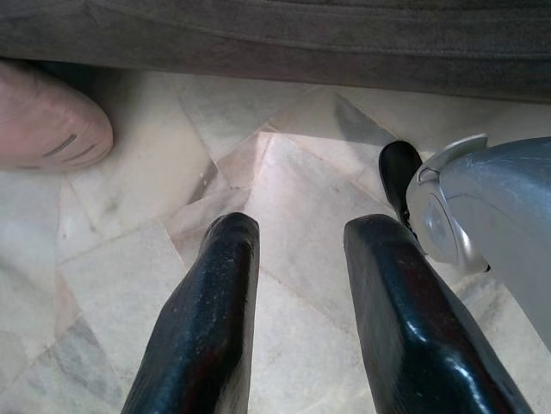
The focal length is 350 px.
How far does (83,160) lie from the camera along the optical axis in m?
0.656

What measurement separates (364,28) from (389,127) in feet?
1.237

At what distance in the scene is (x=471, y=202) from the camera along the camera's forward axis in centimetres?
21.2

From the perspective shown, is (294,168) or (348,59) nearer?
(348,59)

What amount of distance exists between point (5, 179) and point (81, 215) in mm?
227

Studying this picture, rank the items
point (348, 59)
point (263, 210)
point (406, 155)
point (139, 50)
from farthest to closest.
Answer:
point (263, 210), point (406, 155), point (139, 50), point (348, 59)

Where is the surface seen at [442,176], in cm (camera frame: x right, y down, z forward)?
(12.3, -2.1, 25.6)

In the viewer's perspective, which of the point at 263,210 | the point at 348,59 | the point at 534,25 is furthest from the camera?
the point at 263,210

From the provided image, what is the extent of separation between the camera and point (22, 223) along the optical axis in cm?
79.5

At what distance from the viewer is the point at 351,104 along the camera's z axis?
61.0 cm

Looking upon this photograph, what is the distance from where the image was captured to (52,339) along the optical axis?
0.782m

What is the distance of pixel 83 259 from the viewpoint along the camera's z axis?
74.9 cm

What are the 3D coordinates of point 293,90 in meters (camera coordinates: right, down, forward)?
(0.030, -0.205, 0.629)

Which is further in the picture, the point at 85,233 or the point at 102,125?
the point at 85,233

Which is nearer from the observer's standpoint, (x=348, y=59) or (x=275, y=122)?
(x=348, y=59)

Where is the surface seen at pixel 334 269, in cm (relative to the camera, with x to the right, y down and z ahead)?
(10.5, 11.9, 63.4)

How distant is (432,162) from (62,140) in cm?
55.0

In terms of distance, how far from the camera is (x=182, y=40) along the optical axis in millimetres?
306

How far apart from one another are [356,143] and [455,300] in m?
0.576

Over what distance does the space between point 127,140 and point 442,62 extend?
62.8 centimetres

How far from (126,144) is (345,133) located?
44.3 centimetres

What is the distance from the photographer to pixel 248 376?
7.1 centimetres

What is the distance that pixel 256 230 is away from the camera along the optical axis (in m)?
0.090
